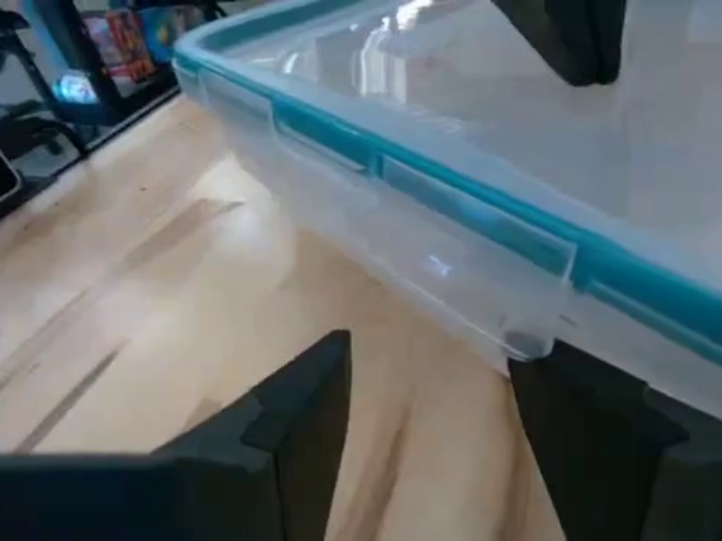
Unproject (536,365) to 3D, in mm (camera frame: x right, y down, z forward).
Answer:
(33, 18, 90)

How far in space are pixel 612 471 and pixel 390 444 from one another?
84 millimetres

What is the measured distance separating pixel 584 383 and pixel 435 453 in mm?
73

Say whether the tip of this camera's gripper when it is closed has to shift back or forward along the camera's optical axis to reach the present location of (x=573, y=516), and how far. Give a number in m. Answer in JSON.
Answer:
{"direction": "back", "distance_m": 0.031}

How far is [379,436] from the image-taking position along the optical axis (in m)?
0.145

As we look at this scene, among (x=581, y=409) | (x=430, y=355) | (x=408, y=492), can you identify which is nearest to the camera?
(x=581, y=409)

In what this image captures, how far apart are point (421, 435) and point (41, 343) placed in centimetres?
16.1

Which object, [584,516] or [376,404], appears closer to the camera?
[584,516]

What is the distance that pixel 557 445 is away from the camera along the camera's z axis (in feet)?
0.269

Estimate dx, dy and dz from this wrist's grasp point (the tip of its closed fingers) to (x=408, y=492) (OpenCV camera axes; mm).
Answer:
(-3, 41, 22)

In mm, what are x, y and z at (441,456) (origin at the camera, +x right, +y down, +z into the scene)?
(23, 53, 137)

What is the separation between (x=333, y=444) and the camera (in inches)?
3.38

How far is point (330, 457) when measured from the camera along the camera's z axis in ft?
0.274

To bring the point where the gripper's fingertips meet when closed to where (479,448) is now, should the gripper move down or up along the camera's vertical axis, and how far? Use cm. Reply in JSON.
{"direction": "down", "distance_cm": 3.2}

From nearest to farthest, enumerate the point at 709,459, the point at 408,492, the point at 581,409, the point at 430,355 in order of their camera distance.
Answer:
the point at 709,459
the point at 581,409
the point at 408,492
the point at 430,355

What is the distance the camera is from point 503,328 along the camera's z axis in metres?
0.102

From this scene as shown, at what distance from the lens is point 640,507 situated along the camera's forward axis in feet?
0.197

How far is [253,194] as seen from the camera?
0.269m

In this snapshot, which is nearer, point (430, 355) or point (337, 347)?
point (337, 347)

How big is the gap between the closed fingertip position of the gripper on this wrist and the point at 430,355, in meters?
0.058

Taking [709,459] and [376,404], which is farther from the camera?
[376,404]

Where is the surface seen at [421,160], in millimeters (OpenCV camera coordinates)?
(12, -21, 94)

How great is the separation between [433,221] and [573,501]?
56 millimetres

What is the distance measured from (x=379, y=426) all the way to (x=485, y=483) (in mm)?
35

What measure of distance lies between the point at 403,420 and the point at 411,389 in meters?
0.011

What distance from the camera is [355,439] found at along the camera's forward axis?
0.146m

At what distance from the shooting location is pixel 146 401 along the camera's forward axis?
0.170 m
